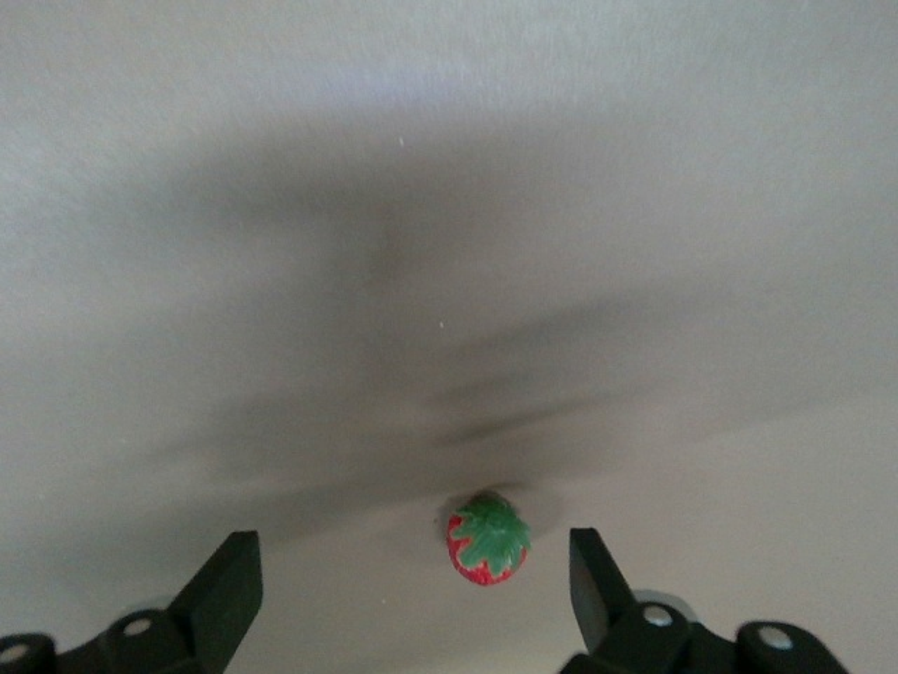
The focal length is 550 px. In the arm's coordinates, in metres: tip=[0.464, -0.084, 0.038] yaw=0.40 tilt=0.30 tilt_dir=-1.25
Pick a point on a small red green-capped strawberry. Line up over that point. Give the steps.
Small red green-capped strawberry: at (487, 539)
Where the gripper would land: (425, 446)
Error right in the image ≈ 0.023 m
Error up in the image ≈ -0.029 m
Image right, in the arm's axes = (cos(yaw), sin(yaw)) = (cos(0.40), sin(0.40)) = (0.921, 0.389)
Image up, in the arm's axes = (-sin(yaw), cos(yaw)) = (-0.389, 0.921)
Move = error right × image right + error up × image up = 0.023 × (0.921, 0.389) + (-0.029) × (-0.389, 0.921) = (0.032, -0.018) m
Target = tip + move = (0.464, -0.084) + (0.032, -0.018) = (0.496, -0.102) m
Length of the move = √(0.032² + (-0.018)²) = 0.037 m
Already lined up (within 0.02 m)? 0.037 ≥ 0.02, so no
